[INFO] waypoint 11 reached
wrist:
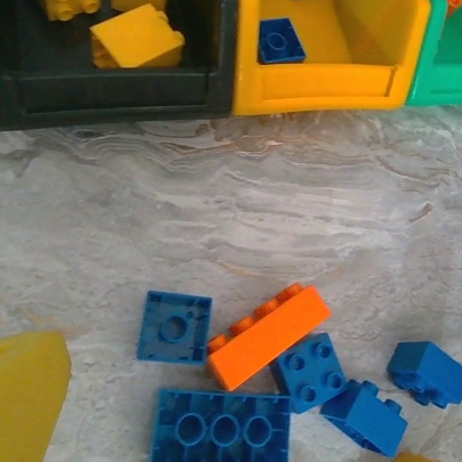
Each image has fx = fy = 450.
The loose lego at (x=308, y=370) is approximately 3 cm in width.
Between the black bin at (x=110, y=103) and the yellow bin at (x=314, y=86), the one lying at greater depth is the yellow bin.
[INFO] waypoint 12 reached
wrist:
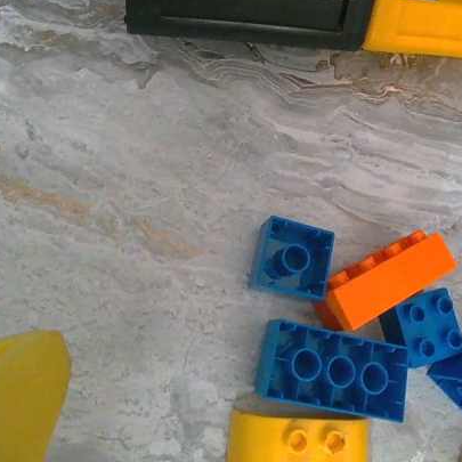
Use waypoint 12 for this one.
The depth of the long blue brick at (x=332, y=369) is 20 cm.
